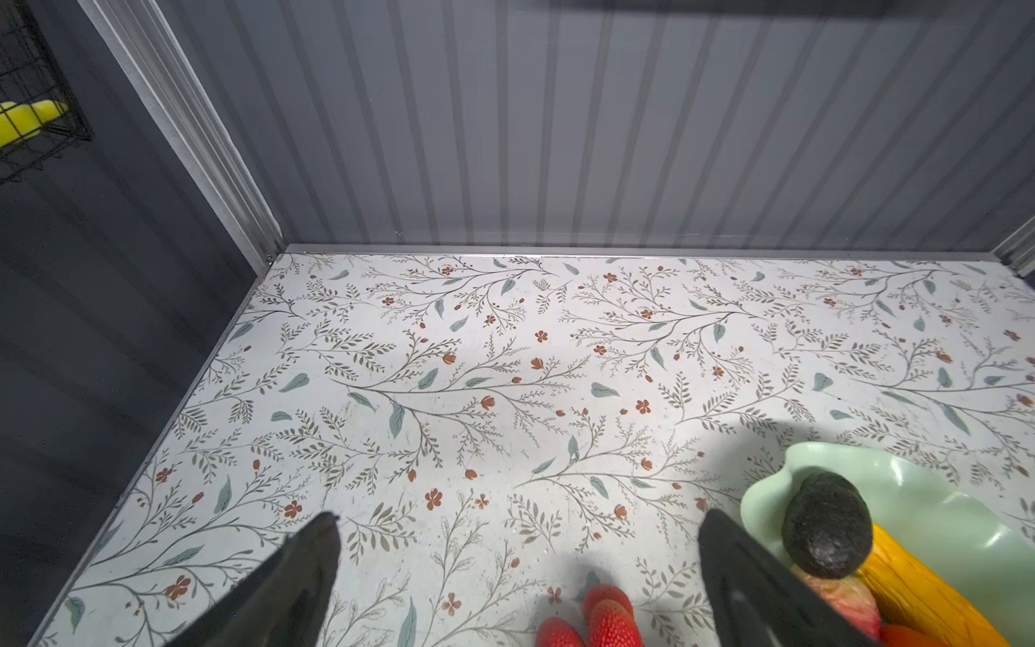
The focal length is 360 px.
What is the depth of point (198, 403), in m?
0.397
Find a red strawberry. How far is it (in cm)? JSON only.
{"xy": [612, 625], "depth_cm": 23.4}
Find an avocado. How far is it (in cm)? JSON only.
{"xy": [828, 527], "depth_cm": 25.2}
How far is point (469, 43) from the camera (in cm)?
40.2
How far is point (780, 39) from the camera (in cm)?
39.6
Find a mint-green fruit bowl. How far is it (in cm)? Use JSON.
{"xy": [936, 520], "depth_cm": 29.1}
